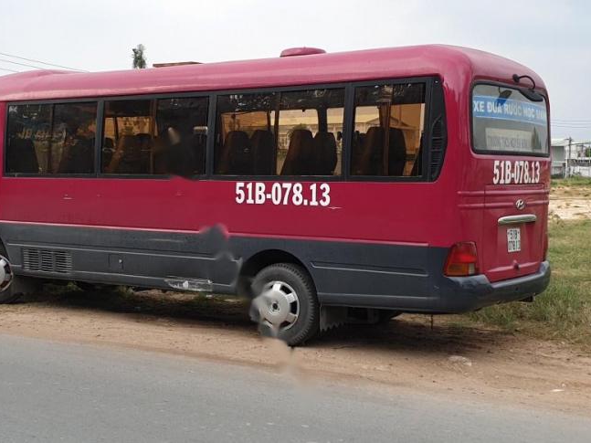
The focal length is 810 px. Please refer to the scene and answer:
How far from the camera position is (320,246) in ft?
24.1

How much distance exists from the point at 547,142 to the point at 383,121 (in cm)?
199

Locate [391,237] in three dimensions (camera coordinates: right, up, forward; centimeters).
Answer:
(82, -13, 700)

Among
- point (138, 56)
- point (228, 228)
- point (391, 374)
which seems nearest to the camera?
point (391, 374)

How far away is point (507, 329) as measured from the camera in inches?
334

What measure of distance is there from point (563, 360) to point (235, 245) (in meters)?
3.19

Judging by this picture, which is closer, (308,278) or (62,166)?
(308,278)

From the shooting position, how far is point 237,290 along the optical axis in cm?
791

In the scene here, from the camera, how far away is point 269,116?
763 centimetres

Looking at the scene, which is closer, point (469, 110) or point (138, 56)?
point (469, 110)

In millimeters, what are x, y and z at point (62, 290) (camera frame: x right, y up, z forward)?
(-3123, -931, 10737)

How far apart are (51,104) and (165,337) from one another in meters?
3.06

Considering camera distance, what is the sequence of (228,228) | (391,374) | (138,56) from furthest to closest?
1. (138,56)
2. (228,228)
3. (391,374)

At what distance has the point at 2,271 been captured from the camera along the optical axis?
9594 millimetres

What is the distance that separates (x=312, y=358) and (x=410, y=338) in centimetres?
139

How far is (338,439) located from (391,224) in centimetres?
251

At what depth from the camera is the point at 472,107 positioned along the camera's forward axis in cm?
685

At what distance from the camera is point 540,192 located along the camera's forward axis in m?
7.89

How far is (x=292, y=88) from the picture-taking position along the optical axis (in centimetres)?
749

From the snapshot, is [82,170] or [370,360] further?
[82,170]

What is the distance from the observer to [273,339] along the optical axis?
7.76m

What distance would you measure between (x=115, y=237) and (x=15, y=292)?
1.98 meters

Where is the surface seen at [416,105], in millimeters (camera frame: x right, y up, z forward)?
(1023, 979, 6882)
